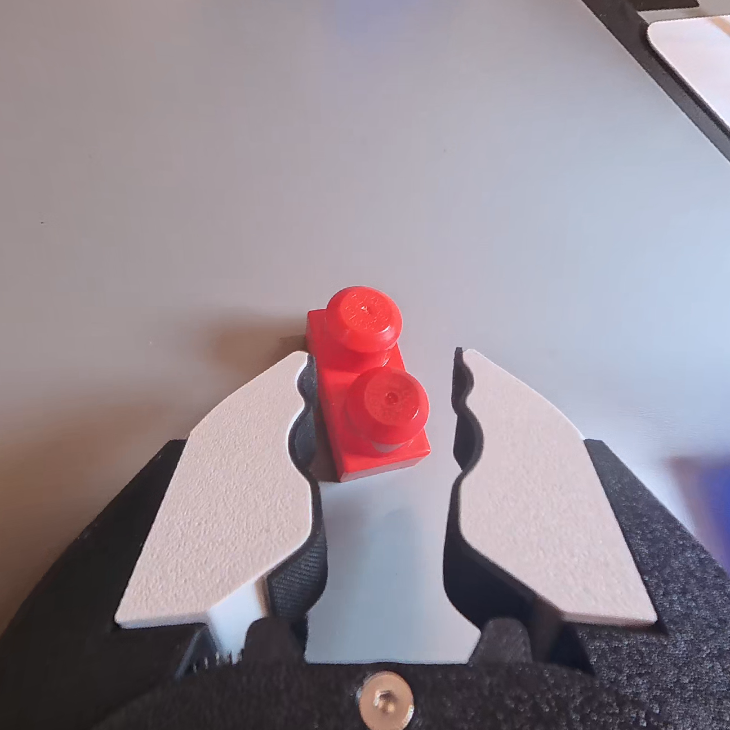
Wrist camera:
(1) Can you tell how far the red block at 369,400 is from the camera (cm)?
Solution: 13.9cm.
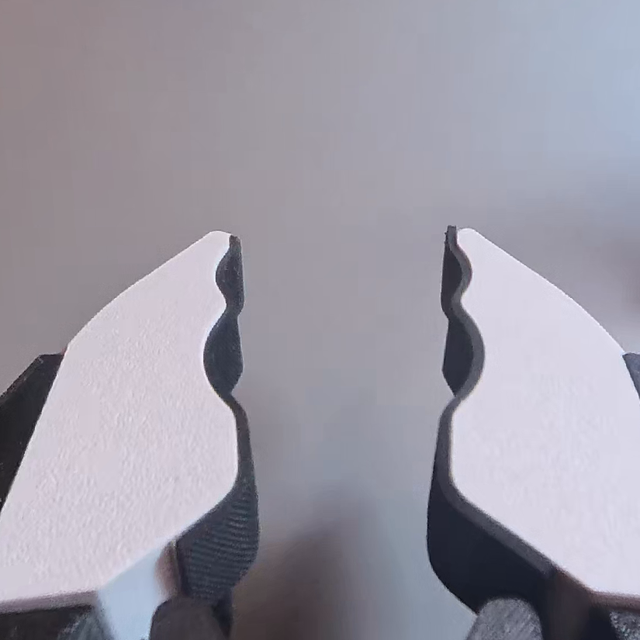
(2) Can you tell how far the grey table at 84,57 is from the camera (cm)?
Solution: 26.6cm.
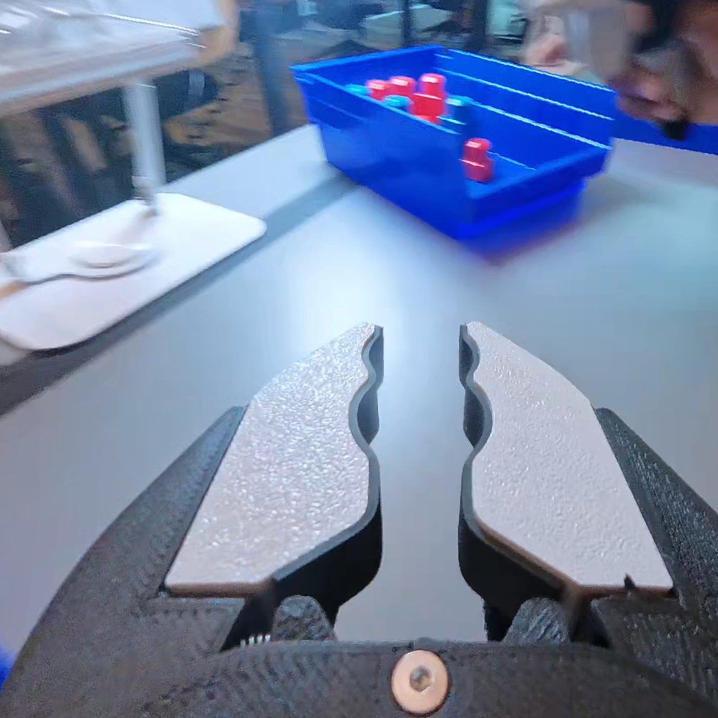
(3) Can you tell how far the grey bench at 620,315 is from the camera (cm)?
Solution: 34.8cm.
